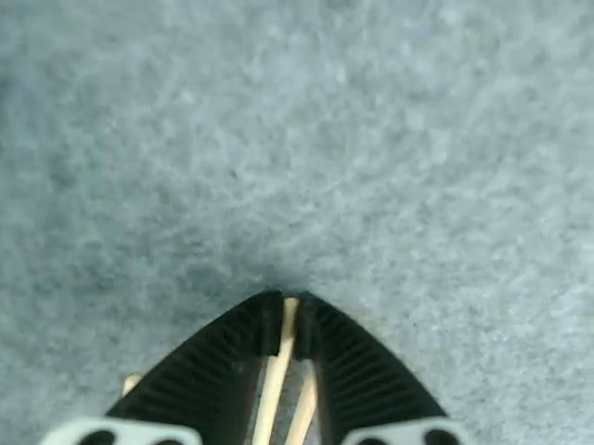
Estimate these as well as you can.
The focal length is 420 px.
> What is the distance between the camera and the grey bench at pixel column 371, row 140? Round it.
Its depth is about 9 centimetres.
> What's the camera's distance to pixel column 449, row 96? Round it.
Maybe 9 centimetres.
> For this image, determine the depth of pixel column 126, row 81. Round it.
That's 9 centimetres.
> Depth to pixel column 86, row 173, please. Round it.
I'd say 10 centimetres.
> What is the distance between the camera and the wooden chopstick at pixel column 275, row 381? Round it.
Around 12 centimetres.
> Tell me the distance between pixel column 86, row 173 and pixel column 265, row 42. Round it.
5 centimetres or so.
